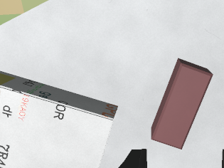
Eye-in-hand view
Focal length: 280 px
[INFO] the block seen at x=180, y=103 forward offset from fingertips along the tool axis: 6.5 centimetres.
